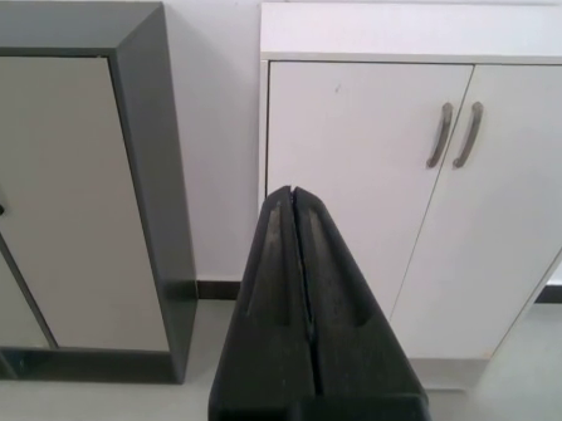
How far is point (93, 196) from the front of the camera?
1.987ft

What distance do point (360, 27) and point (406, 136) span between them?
0.551ft

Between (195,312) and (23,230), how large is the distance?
1.765 ft

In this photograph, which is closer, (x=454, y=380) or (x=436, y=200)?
(x=436, y=200)

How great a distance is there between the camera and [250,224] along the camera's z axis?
3.230 ft

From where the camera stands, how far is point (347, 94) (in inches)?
20.47

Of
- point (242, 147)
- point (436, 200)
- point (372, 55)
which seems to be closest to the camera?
point (372, 55)

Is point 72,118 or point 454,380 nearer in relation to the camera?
point 72,118

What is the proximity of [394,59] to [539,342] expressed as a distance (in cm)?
91.3

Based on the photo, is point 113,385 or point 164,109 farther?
point 113,385

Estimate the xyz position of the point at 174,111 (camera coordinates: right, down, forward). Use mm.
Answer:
(-208, -192, 800)

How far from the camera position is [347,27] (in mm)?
588

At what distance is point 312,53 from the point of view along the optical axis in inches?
19.26

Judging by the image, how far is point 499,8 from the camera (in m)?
0.674

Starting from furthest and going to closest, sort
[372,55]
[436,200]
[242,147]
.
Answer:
1. [242,147]
2. [436,200]
3. [372,55]

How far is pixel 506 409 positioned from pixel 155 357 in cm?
78.7

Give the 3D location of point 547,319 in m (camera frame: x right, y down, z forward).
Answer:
(0.685, 0.283, 1.107)

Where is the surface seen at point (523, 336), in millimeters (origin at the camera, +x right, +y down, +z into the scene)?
(604, 315, 1070)

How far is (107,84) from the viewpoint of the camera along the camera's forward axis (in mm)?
503

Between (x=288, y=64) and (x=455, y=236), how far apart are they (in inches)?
14.95

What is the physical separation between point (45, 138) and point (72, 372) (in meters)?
0.620

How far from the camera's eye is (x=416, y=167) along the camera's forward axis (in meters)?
0.590

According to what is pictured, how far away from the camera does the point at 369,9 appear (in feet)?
2.231
